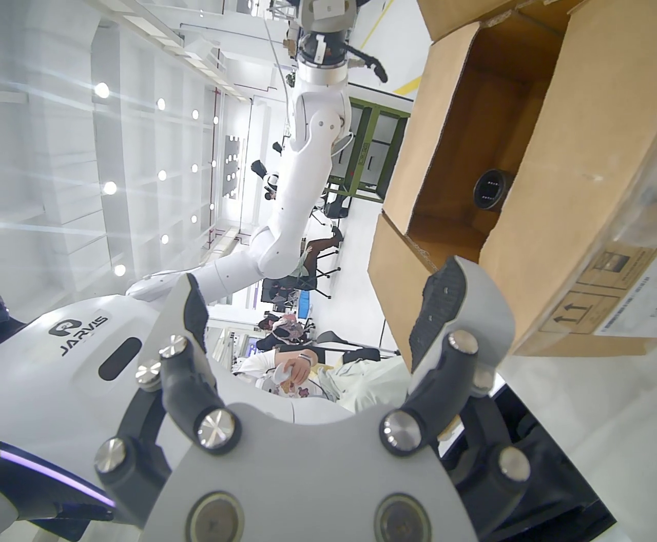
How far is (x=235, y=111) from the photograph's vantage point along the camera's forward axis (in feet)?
19.96

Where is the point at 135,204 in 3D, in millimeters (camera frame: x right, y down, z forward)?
(-3495, -1091, 4627)

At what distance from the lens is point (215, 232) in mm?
6909

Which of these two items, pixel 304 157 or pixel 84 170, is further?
pixel 84 170

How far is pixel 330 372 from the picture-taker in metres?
1.14

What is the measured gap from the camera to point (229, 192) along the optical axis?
21.804ft

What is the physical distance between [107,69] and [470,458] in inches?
228.02

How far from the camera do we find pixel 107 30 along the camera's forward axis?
3.38 m

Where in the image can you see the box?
[579, 170]

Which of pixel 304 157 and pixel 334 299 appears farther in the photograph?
pixel 334 299

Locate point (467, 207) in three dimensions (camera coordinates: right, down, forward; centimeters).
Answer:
(25.9, -9.2, 40.9)

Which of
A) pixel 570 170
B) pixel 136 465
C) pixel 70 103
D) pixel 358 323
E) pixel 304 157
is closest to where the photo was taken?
pixel 136 465

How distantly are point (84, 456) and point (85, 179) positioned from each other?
5.15 metres

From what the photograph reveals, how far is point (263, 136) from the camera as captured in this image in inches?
242.24

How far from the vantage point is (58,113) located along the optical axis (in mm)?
3137

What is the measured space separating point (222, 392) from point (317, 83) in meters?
0.49

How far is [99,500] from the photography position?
0.24 meters

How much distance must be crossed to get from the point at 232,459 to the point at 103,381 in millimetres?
351
